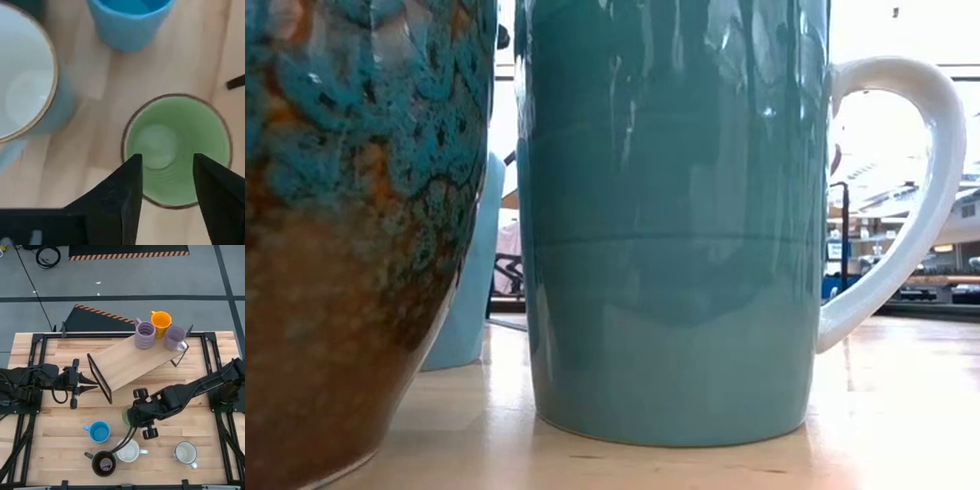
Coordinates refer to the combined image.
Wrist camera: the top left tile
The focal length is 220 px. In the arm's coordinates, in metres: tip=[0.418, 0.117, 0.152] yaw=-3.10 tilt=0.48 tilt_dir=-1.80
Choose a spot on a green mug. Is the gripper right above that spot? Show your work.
Green mug: pixel (177, 149)
Where the gripper would land: (140, 153)
Offset right in the image ≈ 0.043 m
Offset up in the image ≈ 0.004 m
Image right, in the arm's axes = (cos(yaw), sin(yaw)) = (cos(-3.10), sin(-3.10)) = (-0.999, -0.042)
Image up, in the arm's axes = (-sin(yaw), cos(yaw)) = (0.042, -0.999)
Move = offset right × image right + offset up × image up = 0.043 × (-0.999, -0.042) + 0.004 × (0.042, -0.999) = (-0.043, -0.006) m
Goal = tip + move = (0.418, 0.117) + (-0.043, -0.006) = (0.375, 0.111) m
Distance to move = √((-0.043)² + (-0.006)²) = 0.043 m
Lined up (within 0.02 m)? 0.043 ≥ 0.02, so no
